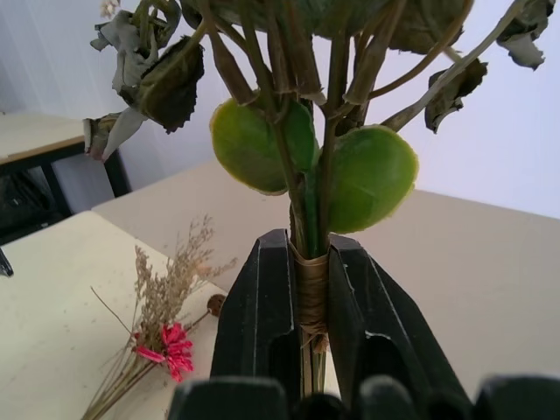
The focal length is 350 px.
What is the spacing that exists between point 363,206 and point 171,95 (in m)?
0.055

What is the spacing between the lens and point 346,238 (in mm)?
89

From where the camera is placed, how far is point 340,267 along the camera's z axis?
3.07 inches

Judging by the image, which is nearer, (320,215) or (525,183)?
(320,215)

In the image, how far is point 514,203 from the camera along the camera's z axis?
52.4 centimetres

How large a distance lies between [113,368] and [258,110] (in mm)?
371

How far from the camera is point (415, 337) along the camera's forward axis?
0.062 meters

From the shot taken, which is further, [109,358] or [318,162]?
[109,358]

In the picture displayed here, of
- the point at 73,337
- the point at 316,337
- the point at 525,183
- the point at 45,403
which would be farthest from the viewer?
the point at 525,183

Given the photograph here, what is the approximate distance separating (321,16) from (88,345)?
430 mm

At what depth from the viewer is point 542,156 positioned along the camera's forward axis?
479 mm

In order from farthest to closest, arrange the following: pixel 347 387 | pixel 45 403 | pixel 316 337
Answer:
pixel 45 403 > pixel 316 337 > pixel 347 387

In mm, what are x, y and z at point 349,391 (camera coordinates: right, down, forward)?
(14, 35, 67)

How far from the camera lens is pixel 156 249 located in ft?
1.799

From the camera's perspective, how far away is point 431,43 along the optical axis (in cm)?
7.3

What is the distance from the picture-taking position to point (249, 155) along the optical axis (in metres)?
0.080

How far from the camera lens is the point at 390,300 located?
0.068 meters

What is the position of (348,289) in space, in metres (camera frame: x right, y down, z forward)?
(0.015, 0.016, 0.070)

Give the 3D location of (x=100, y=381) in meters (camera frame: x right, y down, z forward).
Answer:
(-0.176, 0.171, 0.341)

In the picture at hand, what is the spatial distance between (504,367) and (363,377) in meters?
0.344

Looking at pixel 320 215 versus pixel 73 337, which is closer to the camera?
pixel 320 215

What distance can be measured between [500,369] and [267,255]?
1.138ft
